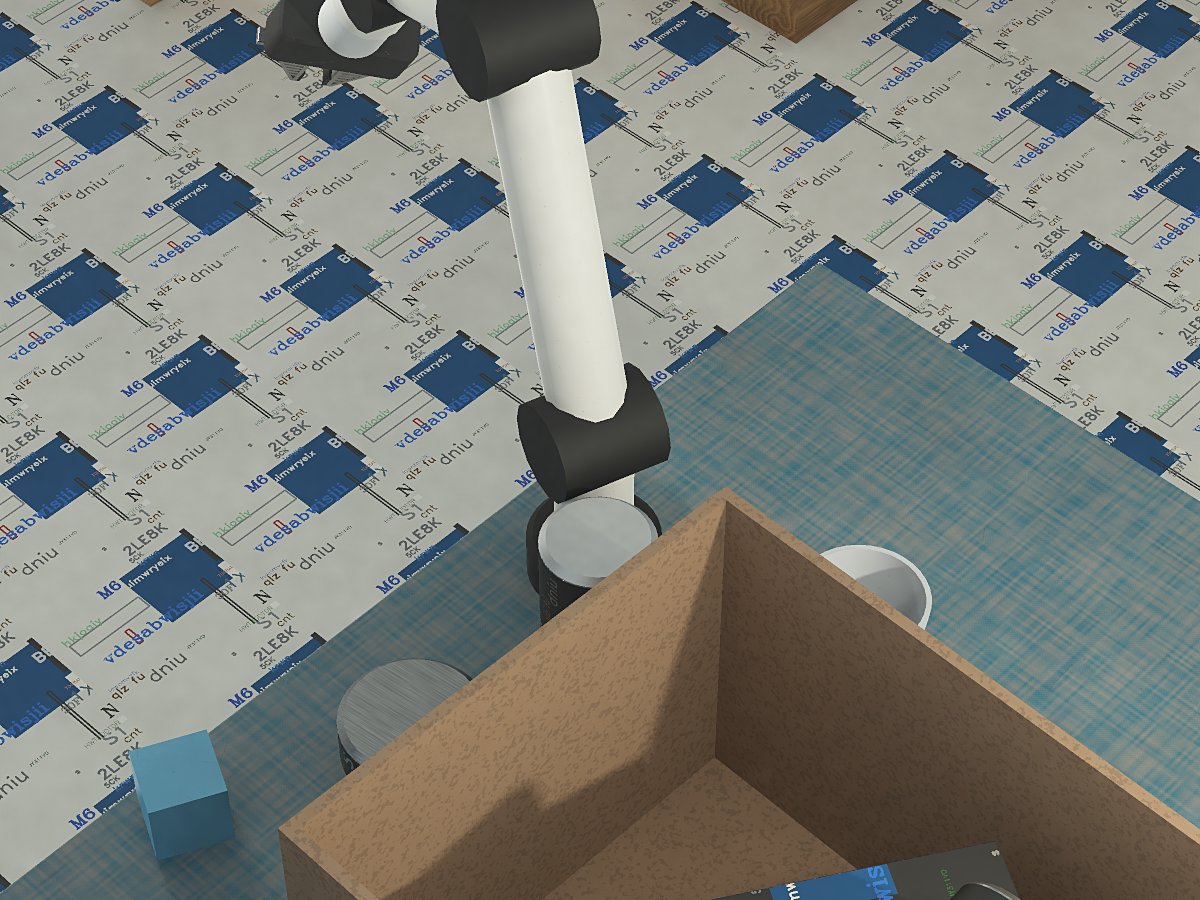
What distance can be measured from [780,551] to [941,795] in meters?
0.150

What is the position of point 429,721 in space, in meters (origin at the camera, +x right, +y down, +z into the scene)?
(-0.081, 0.129, 1.393)

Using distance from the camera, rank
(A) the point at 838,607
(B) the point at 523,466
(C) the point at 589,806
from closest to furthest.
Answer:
(A) the point at 838,607
(C) the point at 589,806
(B) the point at 523,466

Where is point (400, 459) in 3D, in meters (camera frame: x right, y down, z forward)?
(-0.180, 0.009, 2.653)

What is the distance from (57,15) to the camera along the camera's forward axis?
3083 millimetres

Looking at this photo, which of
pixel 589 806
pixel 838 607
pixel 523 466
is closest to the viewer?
pixel 838 607

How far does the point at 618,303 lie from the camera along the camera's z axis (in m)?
2.789

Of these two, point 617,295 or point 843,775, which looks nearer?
point 843,775

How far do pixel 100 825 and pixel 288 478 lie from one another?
1.034 metres

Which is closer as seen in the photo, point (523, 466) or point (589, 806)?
point (589, 806)

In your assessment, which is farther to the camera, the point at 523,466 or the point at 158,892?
the point at 523,466

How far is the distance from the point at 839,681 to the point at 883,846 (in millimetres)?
113

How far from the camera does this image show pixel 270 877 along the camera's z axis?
1597 millimetres

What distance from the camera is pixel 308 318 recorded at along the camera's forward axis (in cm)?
277.6

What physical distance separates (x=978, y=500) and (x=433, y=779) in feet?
1.619

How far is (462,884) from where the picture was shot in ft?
4.934

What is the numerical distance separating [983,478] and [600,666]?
0.399 m

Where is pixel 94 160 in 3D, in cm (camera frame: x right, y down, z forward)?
(-50.5, -28.9, 292.8)

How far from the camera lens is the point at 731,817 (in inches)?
63.76

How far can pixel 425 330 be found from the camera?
2765mm

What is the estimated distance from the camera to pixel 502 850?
59.70 inches

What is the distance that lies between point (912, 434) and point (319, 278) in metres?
1.107

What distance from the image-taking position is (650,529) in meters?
1.605
